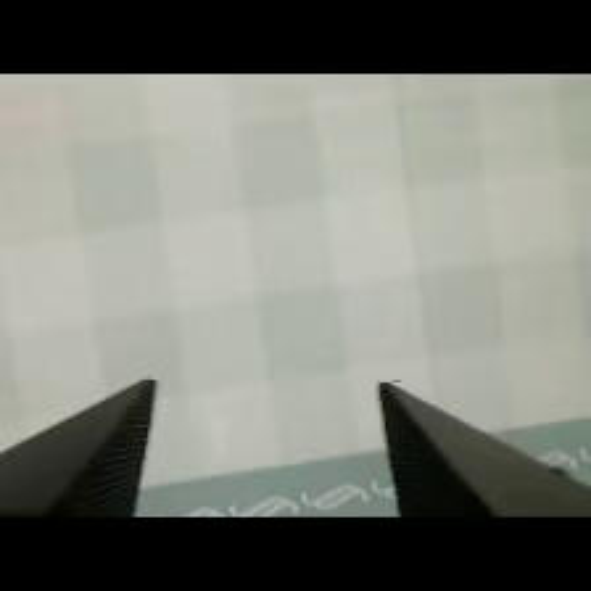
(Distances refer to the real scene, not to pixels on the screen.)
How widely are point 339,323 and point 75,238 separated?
13.4 cm

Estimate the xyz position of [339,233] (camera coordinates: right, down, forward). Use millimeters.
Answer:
(31, -35, 310)

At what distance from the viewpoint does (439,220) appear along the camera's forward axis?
311 mm

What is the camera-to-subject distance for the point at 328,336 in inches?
12.26

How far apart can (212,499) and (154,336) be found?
85mm

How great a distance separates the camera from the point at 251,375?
0.310 meters

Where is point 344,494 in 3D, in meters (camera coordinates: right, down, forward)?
(0.034, 0.093, 0.312)

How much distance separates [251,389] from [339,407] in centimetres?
4.4

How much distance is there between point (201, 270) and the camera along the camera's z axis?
308mm

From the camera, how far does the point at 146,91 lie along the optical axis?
1.001ft

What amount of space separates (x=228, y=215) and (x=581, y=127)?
0.589 feet

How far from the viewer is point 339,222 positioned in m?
0.310

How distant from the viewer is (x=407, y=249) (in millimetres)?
311

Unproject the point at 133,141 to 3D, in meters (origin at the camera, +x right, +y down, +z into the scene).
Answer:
(-0.068, -0.079, 0.305)

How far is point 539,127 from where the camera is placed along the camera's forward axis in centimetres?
31.2

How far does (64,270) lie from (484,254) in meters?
0.205

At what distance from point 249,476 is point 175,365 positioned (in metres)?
0.065

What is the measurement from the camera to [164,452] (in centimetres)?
30.9
